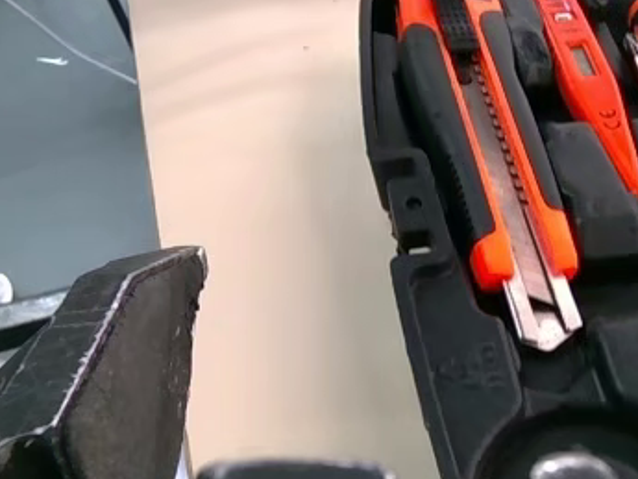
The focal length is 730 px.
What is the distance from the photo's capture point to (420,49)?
236 mm

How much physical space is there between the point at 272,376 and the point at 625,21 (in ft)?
0.611

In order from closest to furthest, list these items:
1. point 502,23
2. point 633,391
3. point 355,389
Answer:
1. point 633,391
2. point 355,389
3. point 502,23

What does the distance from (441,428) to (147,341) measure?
0.102 m

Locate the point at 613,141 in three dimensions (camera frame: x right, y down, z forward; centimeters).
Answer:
(9.1, -3.1, 22.0)

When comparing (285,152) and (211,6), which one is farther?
(211,6)

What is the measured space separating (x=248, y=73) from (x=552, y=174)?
127 mm

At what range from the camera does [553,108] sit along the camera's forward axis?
0.247 m

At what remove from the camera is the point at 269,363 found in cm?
20.6

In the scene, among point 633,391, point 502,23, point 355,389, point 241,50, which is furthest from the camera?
point 241,50

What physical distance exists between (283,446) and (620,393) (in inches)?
3.37

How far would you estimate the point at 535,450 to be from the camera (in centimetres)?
17.0

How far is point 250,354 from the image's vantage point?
0.684 ft

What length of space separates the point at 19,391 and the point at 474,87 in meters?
0.193

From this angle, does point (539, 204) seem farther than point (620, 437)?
Yes

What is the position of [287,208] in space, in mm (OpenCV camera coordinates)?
(-10, -10, 239)

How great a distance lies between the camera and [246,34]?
0.297 metres

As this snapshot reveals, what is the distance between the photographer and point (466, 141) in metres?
0.213

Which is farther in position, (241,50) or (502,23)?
(241,50)

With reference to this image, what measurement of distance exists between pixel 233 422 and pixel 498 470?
71 mm

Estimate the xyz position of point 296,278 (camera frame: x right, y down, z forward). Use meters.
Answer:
(-0.006, 0.011, 0.223)

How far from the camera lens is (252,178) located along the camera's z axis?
0.817ft

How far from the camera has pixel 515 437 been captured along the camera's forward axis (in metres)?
0.169
